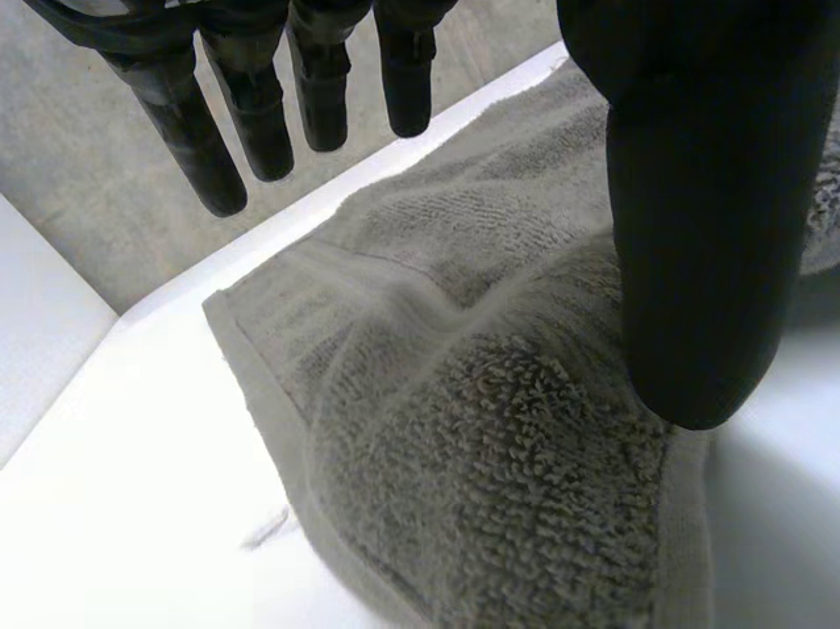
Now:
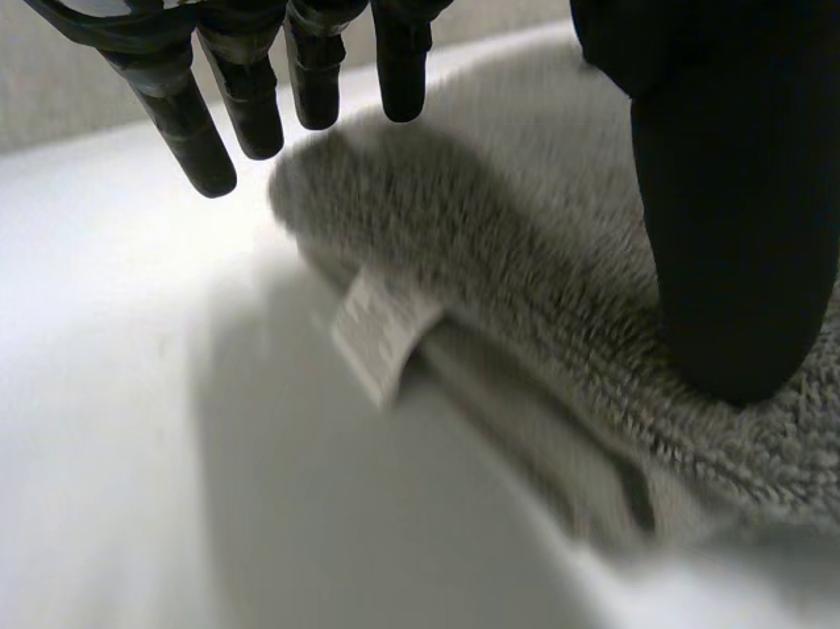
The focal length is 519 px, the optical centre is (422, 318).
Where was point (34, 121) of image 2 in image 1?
[279, 187]
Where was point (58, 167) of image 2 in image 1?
[313, 212]
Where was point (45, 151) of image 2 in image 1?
[293, 208]
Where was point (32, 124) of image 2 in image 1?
[278, 190]
